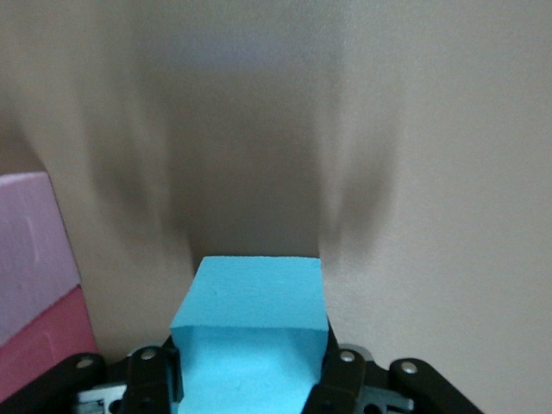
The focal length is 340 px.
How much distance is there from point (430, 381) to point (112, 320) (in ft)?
0.552

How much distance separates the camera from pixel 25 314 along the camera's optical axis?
14.9 centimetres

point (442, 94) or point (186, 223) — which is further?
point (186, 223)

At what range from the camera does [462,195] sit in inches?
6.11

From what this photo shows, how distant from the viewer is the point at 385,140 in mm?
150

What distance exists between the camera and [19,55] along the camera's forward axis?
0.148 m

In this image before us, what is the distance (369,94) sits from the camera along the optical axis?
144mm

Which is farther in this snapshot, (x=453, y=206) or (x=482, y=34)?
(x=453, y=206)

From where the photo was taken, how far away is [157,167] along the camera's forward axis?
0.526ft

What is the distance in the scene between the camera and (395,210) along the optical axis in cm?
15.9

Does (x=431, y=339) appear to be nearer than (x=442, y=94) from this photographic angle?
No

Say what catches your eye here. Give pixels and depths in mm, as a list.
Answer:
- pink block [27, 250]: 151 mm
- light blue block [251, 336]: 120 mm

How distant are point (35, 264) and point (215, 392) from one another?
4.11 inches

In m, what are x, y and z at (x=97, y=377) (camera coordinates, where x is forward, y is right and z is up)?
(0.107, -0.059, -0.054)

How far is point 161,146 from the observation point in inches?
6.18

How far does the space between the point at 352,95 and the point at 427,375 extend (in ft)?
0.363

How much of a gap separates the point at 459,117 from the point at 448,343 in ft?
0.391

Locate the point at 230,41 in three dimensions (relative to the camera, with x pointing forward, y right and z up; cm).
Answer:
(14.1, -2.0, 7.2)
